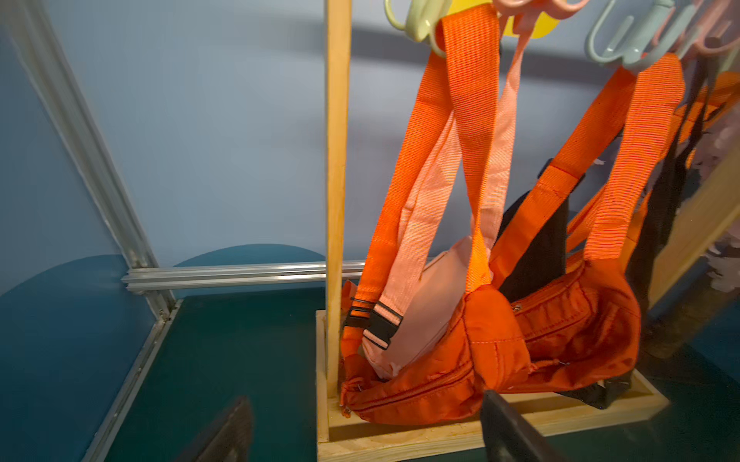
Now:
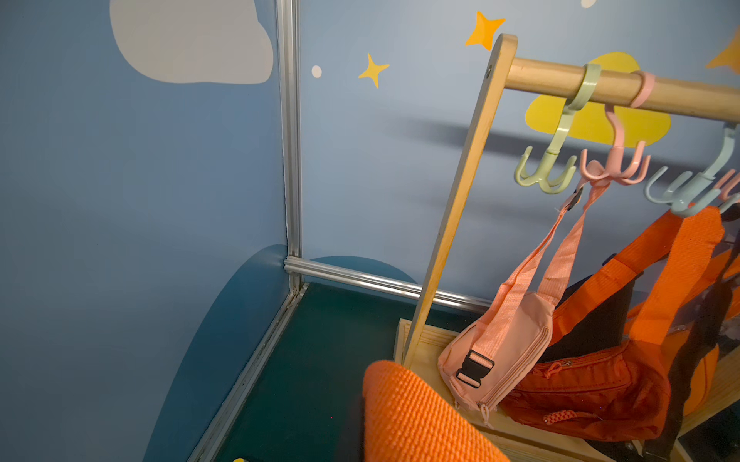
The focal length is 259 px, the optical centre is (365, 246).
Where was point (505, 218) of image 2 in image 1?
hidden
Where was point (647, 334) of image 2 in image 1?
[603, 249]
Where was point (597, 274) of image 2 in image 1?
[533, 191]
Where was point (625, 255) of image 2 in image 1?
[563, 158]
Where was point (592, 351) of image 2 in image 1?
[540, 286]
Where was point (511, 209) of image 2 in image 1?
hidden
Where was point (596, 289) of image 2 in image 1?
[535, 210]
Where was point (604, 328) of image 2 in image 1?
[549, 255]
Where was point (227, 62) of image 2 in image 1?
out of view
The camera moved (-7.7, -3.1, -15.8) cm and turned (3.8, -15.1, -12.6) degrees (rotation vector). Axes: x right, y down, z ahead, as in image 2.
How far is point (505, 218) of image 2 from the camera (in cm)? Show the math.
In image 1: hidden, so can't triangulate
Depth ≈ 61.8 cm
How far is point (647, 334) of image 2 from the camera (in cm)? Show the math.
In image 1: (603, 249)
Lens distortion: small
Corrected for the turn = (603, 249) rotated by (-3.8, 15.1, 12.6) degrees = (766, 352)
Disparity in x = 766 - 647 = 119 px
Pixels from centre = 766 - 365 = 401 px
Depth = (focal length · move right - pixels from centre · move ahead) / disparity = (259 · (-7.7) - 401 · (-15.8)) / 119 = (-1994.3 - (-6335.8)) / 119 = 4341.5 / 119 = 36.5 cm
